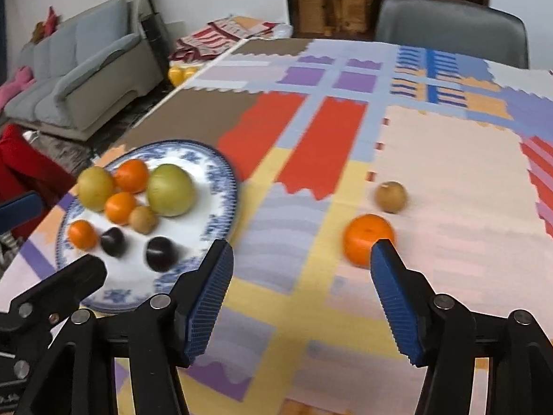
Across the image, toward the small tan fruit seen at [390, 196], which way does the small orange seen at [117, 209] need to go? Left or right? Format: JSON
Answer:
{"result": "right"}
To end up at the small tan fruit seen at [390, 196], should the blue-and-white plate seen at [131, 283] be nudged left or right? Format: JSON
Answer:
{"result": "right"}
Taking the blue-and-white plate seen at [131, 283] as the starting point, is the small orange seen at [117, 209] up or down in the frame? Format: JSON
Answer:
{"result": "up"}
